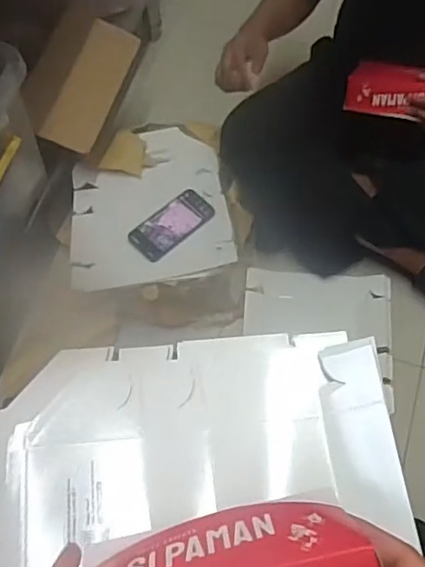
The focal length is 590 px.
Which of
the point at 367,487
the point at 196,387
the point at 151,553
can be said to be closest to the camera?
the point at 151,553

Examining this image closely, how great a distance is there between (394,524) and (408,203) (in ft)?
2.602

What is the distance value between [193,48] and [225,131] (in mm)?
437

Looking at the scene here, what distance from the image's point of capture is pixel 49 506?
501 mm

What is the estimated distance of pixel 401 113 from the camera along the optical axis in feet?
3.628

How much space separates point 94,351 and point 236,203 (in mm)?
640

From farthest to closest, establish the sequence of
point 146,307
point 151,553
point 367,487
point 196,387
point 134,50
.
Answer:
point 134,50
point 146,307
point 196,387
point 367,487
point 151,553

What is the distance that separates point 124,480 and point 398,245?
0.825 meters

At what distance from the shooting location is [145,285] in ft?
3.465

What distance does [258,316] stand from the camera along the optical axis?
1.183 m

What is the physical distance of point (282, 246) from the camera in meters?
1.228

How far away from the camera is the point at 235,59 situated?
1072mm

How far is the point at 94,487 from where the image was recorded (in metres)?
0.514

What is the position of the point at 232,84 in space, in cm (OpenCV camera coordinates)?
(3.6, -35.4, 108.5)

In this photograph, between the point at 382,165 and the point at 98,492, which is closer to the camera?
the point at 98,492

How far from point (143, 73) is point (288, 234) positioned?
2.015 feet

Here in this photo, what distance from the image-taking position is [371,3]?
3.578 ft

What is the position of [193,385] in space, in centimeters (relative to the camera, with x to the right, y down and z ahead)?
(-1.8, 10.0, 56.3)

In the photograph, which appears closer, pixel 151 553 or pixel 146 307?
pixel 151 553

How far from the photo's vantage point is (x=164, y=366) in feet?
1.889

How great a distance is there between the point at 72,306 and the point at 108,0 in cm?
70.1

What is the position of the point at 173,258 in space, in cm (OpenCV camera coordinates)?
(-7.1, -4.3, 108.6)

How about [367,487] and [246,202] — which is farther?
[246,202]
